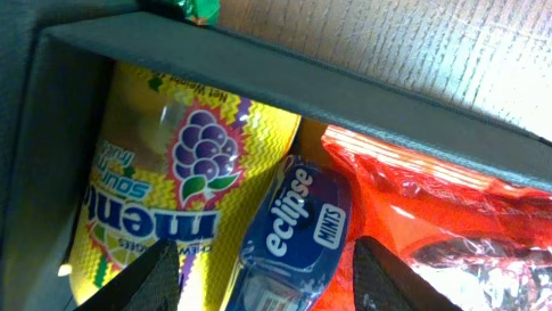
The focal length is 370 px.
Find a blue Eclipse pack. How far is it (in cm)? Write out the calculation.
Location: (294, 240)
Opposite edges: (244, 242), (332, 277)
Size in the image = sqrt((332 - 244)^2 + (277 - 242)^2) = 95 px
Real size ≈ 2.2 cm
Depth = focal length * real size / size in the image = 370 * 2.2 / 95 = 8.6 cm
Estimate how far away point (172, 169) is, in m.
0.095
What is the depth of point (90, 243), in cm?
10.7
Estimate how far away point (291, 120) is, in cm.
10.6
